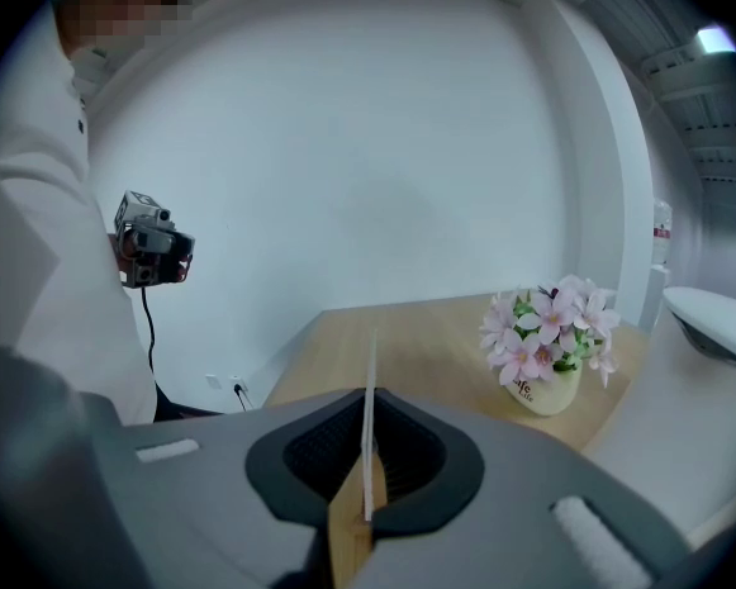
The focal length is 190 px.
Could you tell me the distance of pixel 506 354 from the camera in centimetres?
19.3

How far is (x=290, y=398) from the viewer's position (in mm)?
318

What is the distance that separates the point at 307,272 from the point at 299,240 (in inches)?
4.97

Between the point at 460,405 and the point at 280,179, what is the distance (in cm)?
83.7

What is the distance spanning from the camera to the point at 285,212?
2.111ft

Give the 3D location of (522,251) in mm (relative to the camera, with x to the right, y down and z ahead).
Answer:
(651, -183, 668)

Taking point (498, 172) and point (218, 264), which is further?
point (218, 264)

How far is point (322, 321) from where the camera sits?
25.65 inches

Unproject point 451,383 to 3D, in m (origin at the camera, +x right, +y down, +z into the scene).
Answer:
(0.149, 0.159, 0.307)

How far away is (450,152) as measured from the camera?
1.876 feet

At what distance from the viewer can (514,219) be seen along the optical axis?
633 millimetres

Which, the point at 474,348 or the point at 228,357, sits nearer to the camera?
the point at 474,348

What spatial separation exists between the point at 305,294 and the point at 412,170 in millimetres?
607

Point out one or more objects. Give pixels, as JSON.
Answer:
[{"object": "white card", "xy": [369, 412]}]

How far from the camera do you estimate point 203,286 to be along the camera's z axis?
73.0 cm

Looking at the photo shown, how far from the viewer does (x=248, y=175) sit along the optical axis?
60.1 cm

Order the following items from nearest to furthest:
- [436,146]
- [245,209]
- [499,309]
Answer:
1. [499,309]
2. [436,146]
3. [245,209]

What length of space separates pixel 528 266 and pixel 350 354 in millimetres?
826
